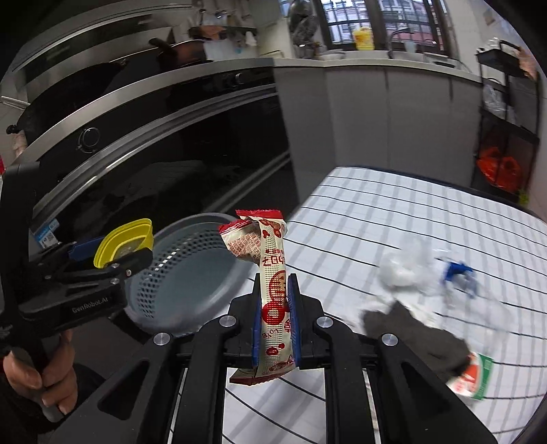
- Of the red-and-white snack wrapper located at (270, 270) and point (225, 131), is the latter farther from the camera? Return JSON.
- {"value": true}
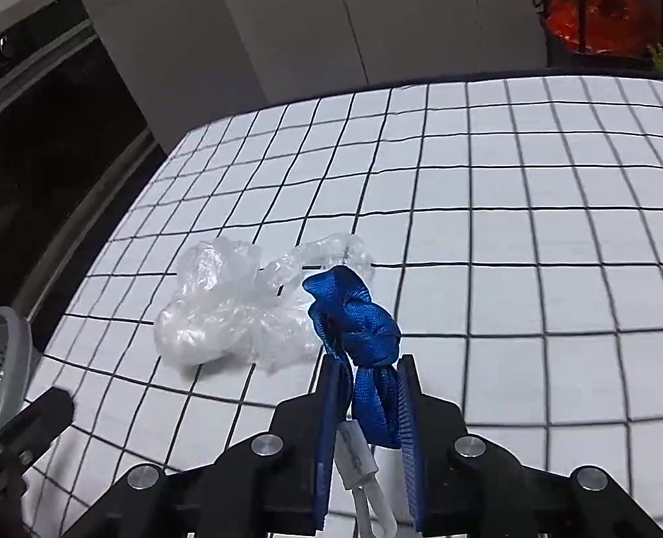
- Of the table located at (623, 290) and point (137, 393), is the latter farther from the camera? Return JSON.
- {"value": true}
